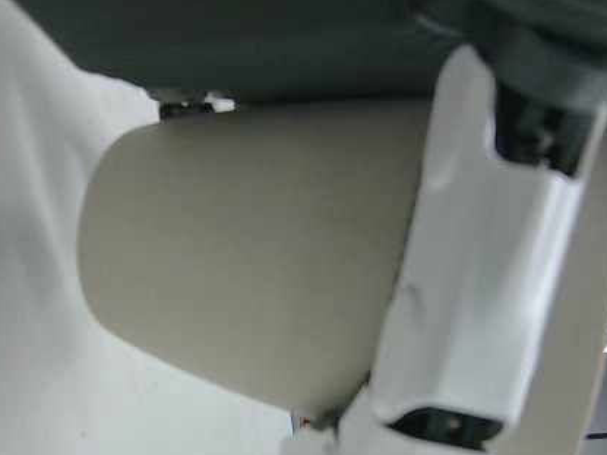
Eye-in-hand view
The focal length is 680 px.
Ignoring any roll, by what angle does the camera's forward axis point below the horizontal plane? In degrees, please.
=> 10 degrees
